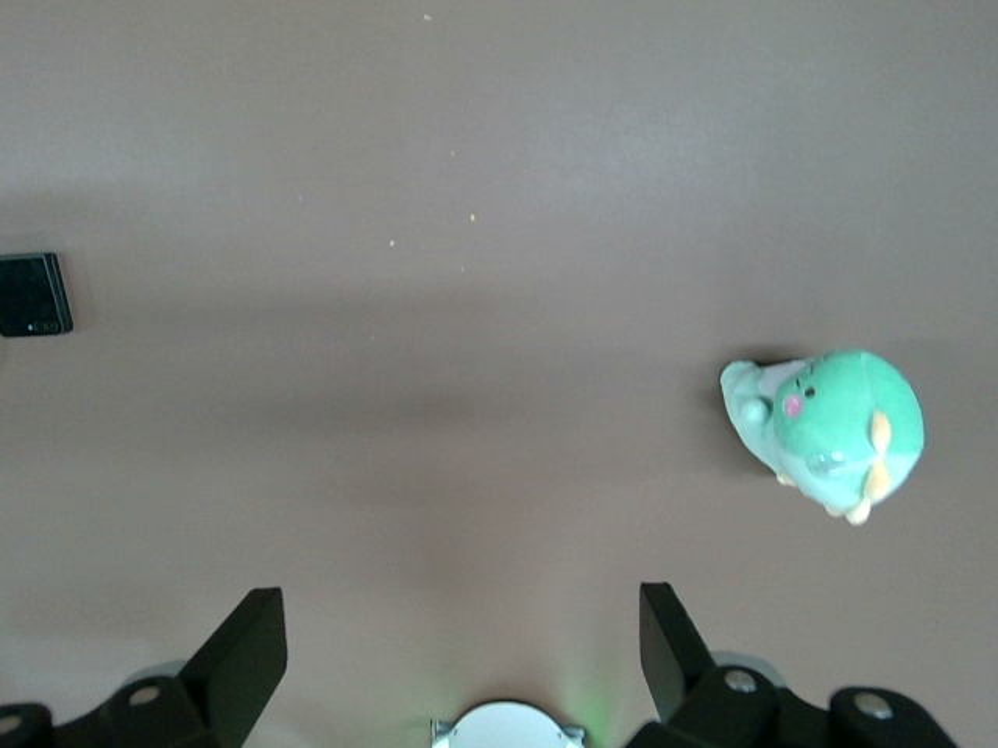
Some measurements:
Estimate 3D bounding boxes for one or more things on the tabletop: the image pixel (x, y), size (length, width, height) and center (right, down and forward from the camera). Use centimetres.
1. teal plush toy: [844, 429], [11.7, 9.7, 17.9], [26.3, 2.8, 51.4] cm

